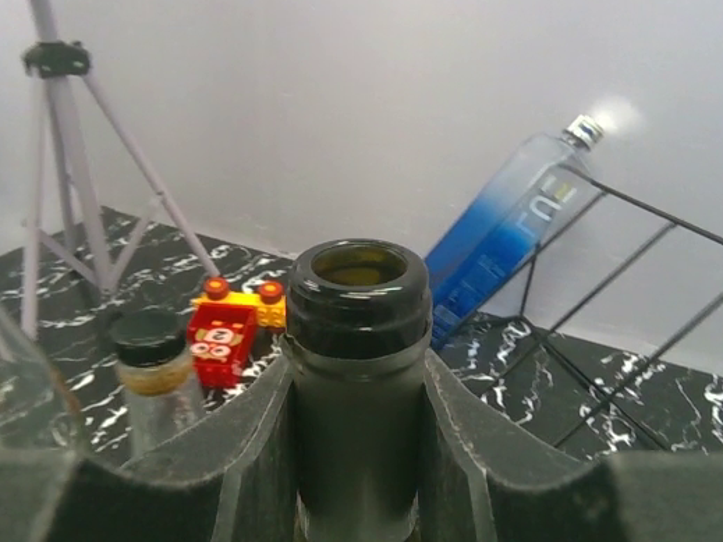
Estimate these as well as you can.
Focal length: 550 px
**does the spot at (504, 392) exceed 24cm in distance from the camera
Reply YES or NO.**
YES

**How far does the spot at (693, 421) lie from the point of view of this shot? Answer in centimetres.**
53.3

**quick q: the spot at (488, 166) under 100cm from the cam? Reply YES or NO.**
YES

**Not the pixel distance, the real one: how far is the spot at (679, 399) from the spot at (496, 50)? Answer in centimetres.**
41.8

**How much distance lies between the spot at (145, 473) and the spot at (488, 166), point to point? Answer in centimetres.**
62.4

